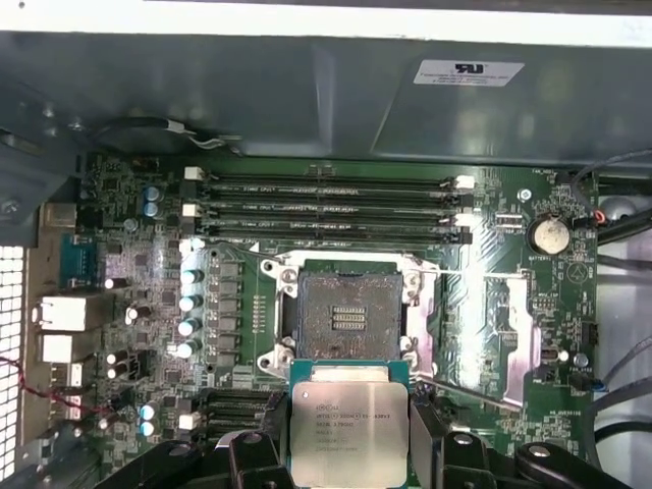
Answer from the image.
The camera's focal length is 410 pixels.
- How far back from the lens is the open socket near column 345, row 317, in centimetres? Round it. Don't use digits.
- twenty-three centimetres
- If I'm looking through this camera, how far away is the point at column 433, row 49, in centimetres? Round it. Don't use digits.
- eleven centimetres
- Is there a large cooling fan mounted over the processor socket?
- No, there is not.
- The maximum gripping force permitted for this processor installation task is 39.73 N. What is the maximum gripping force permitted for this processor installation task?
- 39.73 N
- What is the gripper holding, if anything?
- The gripper is holding a CPU with a silver metal lid.
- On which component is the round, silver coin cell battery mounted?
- The coin cell battery is mounted on the green motherboard.
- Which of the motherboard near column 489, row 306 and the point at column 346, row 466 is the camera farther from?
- the motherboard near column 489, row 306
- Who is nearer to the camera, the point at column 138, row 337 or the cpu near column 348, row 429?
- the cpu near column 348, row 429
